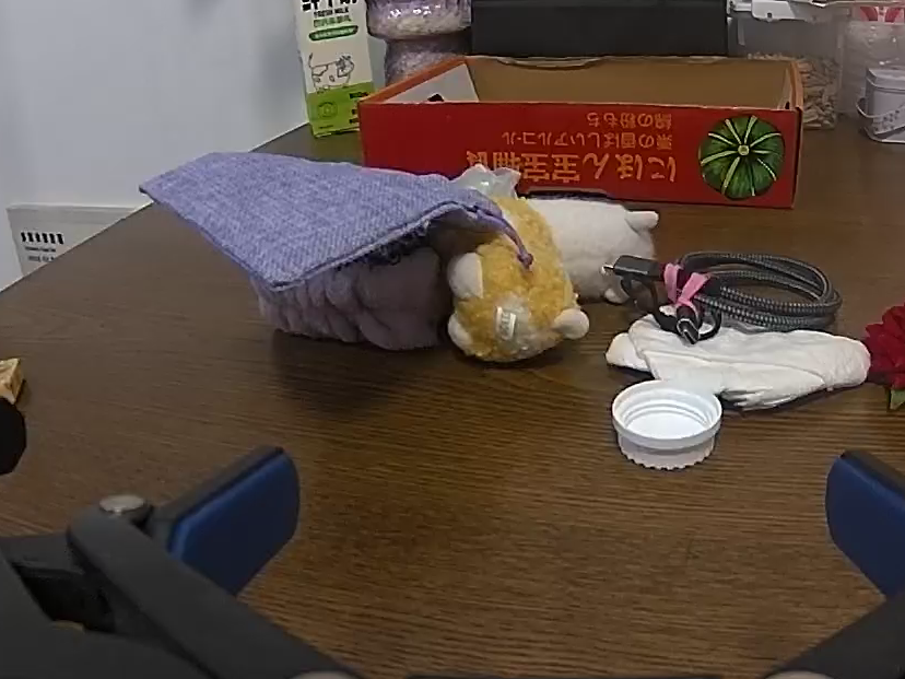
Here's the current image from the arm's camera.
If someone looked at this image through the back of the sheet, on which side of the white bottle cap at x=665, y=426 would they see the small tan block at x=1, y=378, left or right?
A: right
B: left
A
If crop_x is updated from the white bottle cap at x=665, y=426's center x to the small tan block at x=1, y=378's center x, does the crop move toward the right or left?
A: left
B: right
A
Pulling a string tight with the fluffy lilac headband at x=361, y=311 as the anchor and the white glove at x=745, y=362 as the far end, which way does it stretch in the image, right or left?
A: right
B: left
A
Between the white glove at x=745, y=362 and the image centre, which has the smaller pixel x-coordinate, the object or the centre?
A: the object
B: the centre
B
